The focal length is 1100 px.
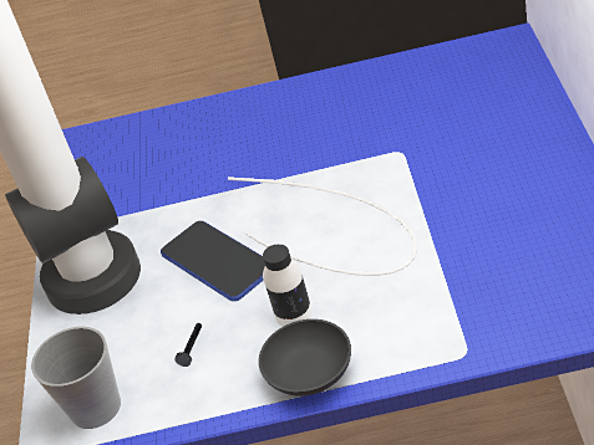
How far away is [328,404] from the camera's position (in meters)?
1.181

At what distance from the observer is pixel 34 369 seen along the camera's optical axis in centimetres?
118.0

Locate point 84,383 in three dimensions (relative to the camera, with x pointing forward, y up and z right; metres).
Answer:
(1.161, -0.169, -0.223)

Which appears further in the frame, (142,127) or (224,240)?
(142,127)

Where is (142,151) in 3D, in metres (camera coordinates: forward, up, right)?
(1.590, 0.103, -0.223)

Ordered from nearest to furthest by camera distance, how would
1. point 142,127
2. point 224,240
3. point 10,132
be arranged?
point 10,132 < point 224,240 < point 142,127

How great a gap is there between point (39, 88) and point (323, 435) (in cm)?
116.8

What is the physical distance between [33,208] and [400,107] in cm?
54.5

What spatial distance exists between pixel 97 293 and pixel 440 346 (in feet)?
1.384

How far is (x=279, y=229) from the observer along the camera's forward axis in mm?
1404

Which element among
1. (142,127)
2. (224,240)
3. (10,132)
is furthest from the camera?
(142,127)

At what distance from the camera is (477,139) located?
4.781ft

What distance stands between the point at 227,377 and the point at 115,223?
0.783 feet

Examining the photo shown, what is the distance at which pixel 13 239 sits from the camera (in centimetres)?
280.9

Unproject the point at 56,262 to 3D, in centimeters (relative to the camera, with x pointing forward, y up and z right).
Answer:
(134.5, -4.9, -29.2)

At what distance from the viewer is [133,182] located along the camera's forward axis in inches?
60.61

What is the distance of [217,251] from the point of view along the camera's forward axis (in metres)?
1.384

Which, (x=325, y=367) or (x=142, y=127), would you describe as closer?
(x=325, y=367)

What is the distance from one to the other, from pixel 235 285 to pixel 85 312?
0.621 ft

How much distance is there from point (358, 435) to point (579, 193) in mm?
946

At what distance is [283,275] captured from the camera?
48.15 inches

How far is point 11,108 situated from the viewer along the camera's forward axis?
1.171 metres

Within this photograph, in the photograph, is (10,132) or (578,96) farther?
(578,96)
